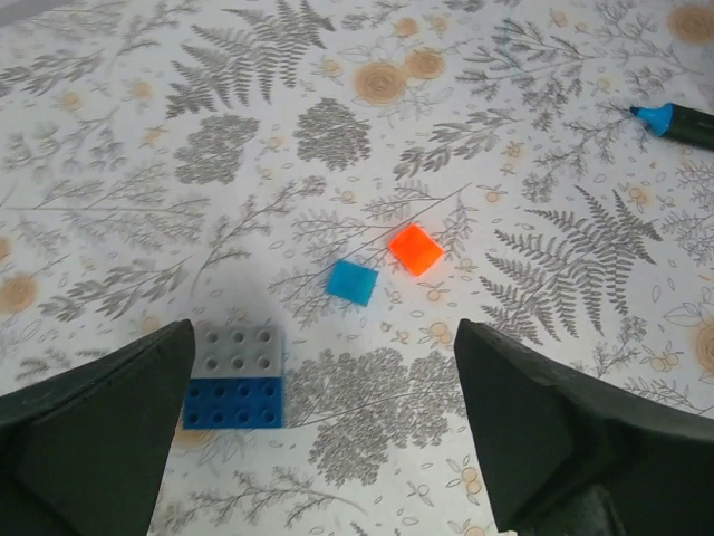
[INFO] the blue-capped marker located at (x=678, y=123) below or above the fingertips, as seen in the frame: Above.
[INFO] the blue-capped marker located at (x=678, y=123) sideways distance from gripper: Right 10.2 inches.
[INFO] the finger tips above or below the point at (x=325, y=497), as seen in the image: Above.
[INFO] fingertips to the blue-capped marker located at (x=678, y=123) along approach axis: 8.9 inches.
